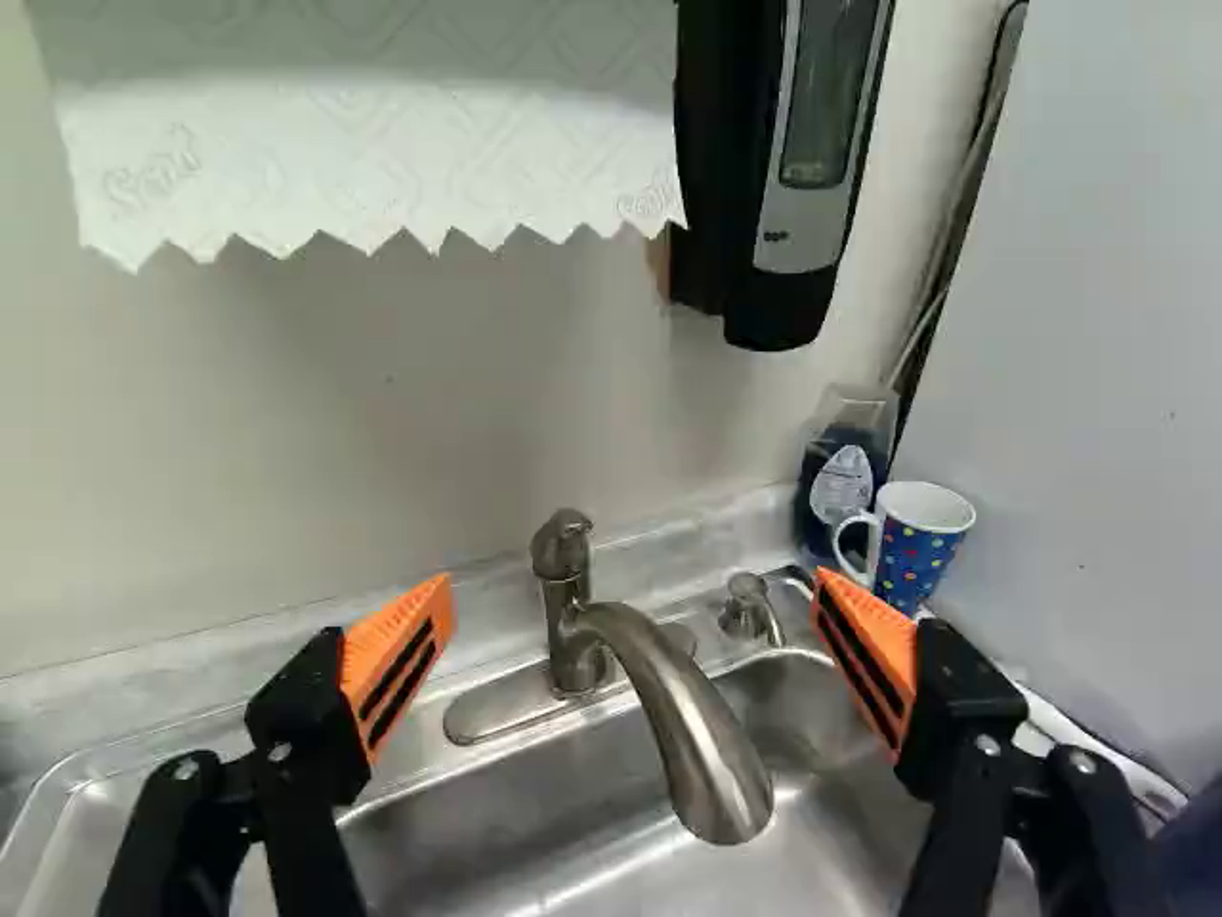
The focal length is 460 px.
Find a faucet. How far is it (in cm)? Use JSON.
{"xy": [718, 782], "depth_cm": 22.0}
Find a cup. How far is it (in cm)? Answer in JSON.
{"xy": [919, 524], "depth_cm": 46.1}
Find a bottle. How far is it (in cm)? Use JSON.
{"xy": [846, 459], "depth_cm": 49.9}
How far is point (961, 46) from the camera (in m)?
0.39
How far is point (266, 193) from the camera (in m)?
0.14
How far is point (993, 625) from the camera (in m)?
0.47
